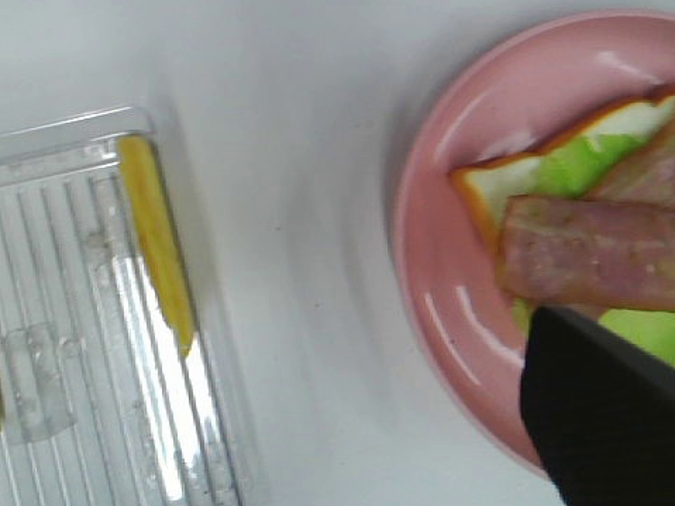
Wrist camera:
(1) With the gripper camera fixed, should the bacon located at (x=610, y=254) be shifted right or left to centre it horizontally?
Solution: left
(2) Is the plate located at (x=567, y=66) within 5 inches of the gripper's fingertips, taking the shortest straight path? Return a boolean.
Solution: false
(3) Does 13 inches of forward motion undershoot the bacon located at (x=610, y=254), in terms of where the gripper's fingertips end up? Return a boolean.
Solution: false
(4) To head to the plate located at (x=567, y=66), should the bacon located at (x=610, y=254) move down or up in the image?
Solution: up
